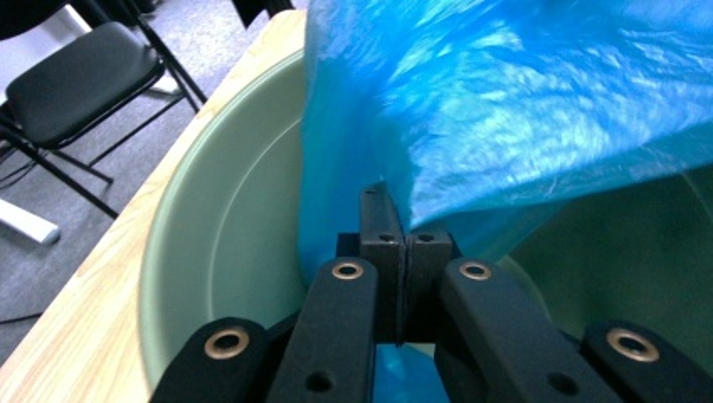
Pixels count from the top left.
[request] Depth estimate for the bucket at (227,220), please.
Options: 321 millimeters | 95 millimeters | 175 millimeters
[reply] 175 millimeters
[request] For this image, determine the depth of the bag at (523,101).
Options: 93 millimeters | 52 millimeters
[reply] 93 millimeters
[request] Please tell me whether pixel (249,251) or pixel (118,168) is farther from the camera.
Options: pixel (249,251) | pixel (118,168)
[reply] pixel (118,168)
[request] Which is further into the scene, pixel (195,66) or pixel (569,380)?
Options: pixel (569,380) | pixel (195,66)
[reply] pixel (195,66)
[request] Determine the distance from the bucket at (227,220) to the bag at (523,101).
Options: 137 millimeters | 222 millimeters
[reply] 137 millimeters
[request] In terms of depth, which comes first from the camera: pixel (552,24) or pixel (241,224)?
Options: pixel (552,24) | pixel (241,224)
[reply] pixel (552,24)
